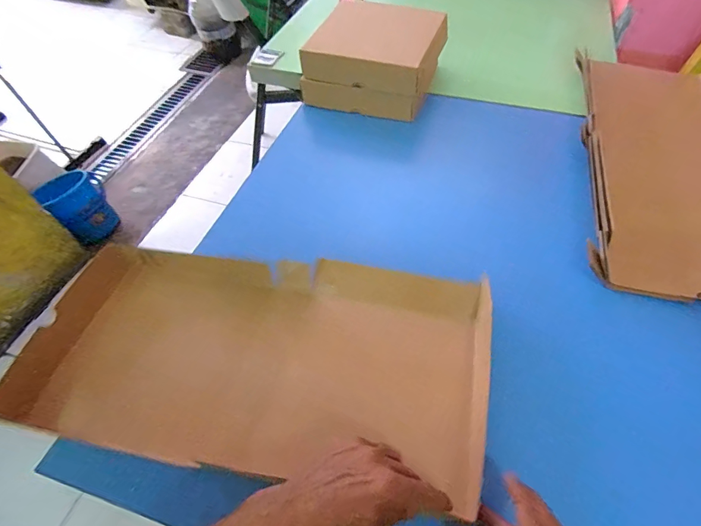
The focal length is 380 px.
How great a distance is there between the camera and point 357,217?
83.5 centimetres

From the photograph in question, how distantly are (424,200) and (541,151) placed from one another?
0.271 metres

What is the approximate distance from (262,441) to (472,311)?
0.289 meters

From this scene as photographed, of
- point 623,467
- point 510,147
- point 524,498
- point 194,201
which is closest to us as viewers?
point 524,498

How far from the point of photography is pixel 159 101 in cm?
253.4

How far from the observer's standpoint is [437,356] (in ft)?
1.500

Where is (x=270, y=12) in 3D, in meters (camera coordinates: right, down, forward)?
(-0.320, -1.028, 1.593)

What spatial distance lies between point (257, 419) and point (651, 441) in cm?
60.0

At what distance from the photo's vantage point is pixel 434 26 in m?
0.748

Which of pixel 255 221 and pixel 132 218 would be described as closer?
pixel 255 221

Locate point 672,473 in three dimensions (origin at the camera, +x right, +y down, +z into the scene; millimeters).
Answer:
(474, 310, 522)

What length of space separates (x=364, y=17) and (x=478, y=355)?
67.5cm

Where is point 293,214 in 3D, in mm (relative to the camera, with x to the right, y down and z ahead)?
(-108, -93, 749)

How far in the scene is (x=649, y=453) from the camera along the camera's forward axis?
21.97 inches

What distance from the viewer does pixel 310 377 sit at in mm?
462

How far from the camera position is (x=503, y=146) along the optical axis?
0.817 meters

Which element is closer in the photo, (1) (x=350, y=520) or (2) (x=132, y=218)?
(1) (x=350, y=520)

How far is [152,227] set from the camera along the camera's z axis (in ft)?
5.628

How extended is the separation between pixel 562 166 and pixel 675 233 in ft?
0.864

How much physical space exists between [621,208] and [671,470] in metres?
0.430

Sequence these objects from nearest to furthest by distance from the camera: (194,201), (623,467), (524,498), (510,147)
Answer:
(524,498), (623,467), (510,147), (194,201)

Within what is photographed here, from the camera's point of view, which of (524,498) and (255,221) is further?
(255,221)

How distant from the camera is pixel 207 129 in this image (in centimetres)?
224.8
